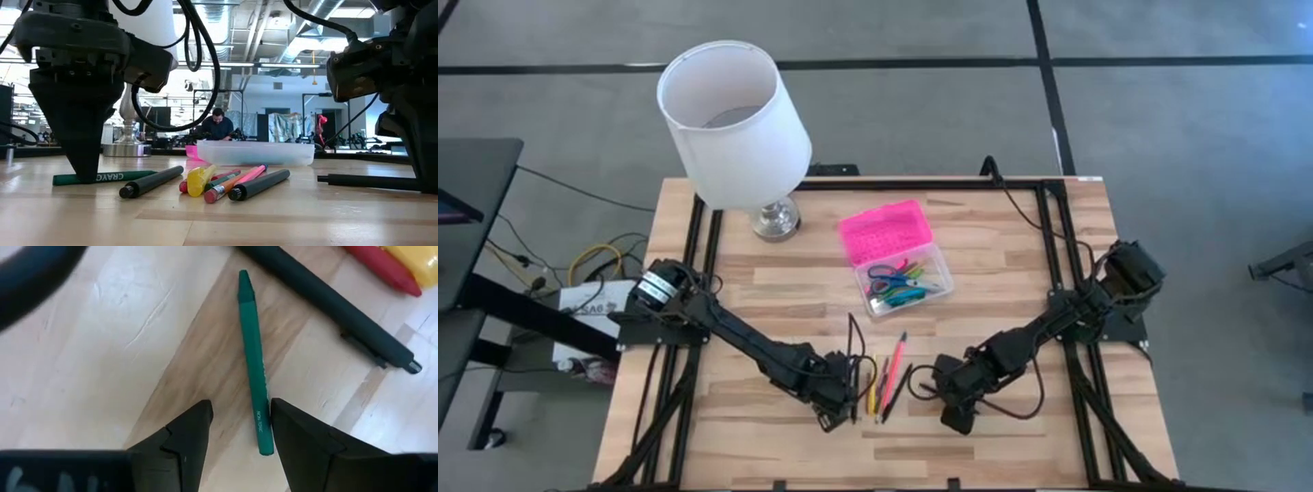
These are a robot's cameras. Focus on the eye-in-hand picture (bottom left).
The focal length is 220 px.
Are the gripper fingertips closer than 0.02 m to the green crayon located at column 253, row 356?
Nope.

